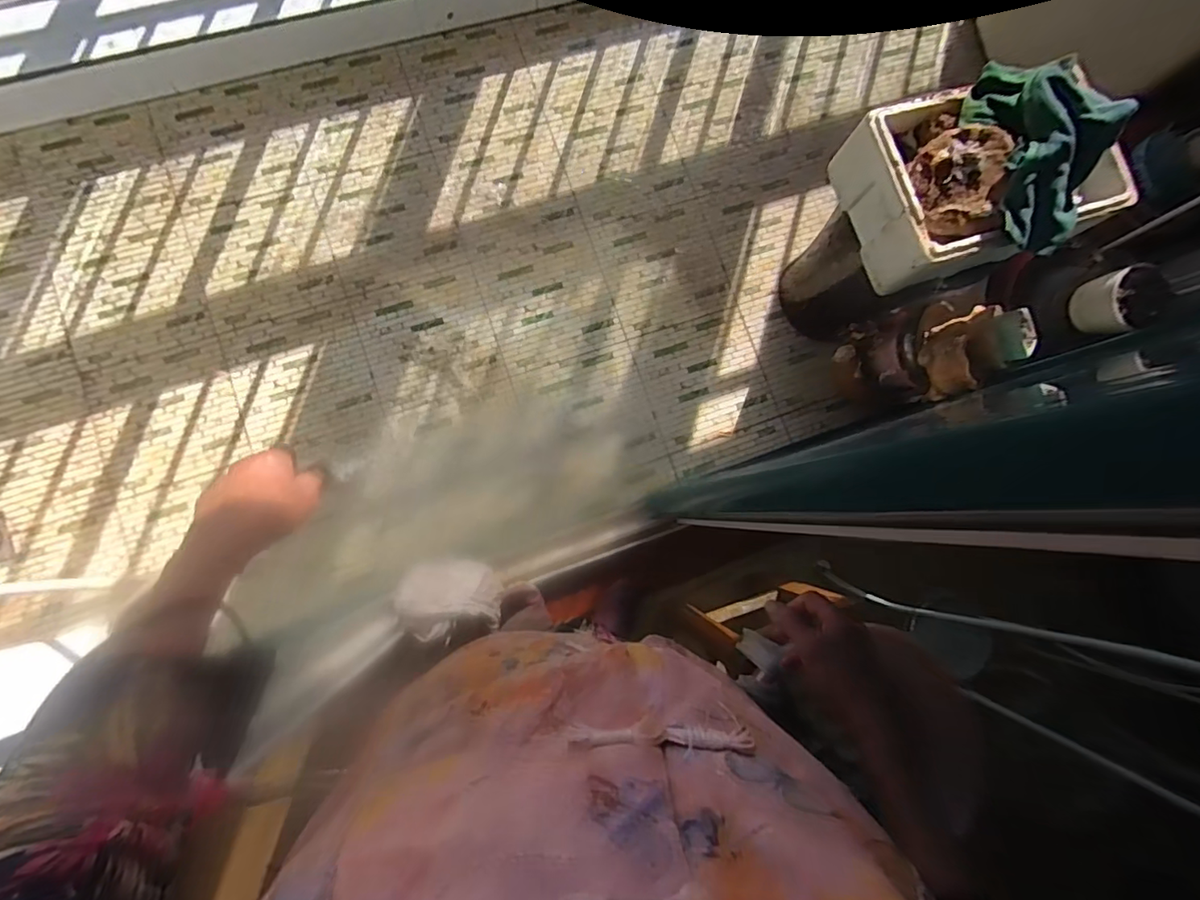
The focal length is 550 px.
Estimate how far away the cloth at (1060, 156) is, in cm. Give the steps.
Edge pixels: (1090, 85), (1008, 239)
Actual size ≈ 26.5 cm
Size in pixels = √((1090 − 1008)² + (239 − 85)²) = 174 px
Depth = focal length × actual size / size in pixels = 550 × 26.5 / 174 = 83.8 cm
